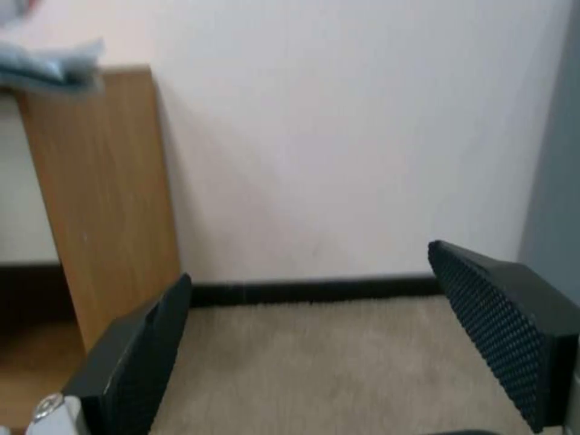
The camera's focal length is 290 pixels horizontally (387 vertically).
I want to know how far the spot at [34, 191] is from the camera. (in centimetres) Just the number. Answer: 33.2
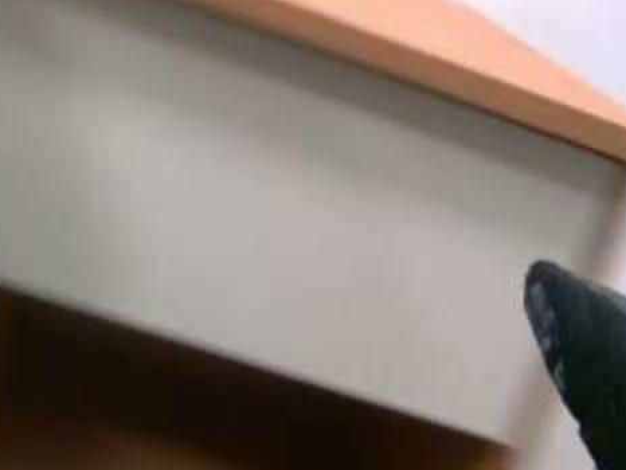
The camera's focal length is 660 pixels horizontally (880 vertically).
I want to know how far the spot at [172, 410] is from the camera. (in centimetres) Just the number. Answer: 68.8
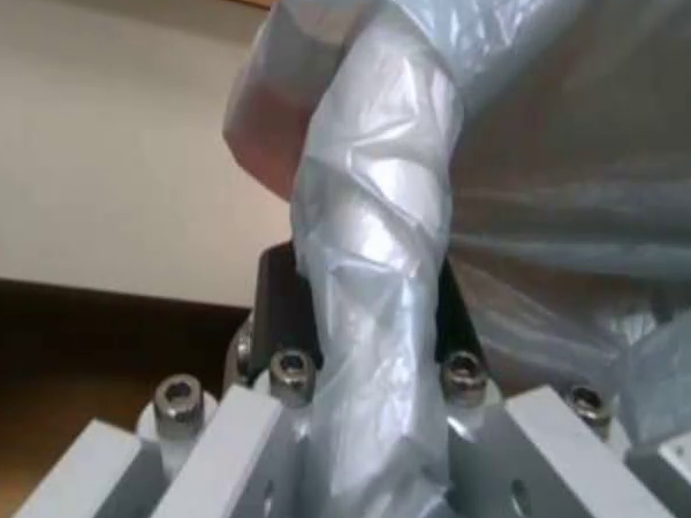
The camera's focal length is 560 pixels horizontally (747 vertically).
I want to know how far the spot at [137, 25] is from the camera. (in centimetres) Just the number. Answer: 26.8
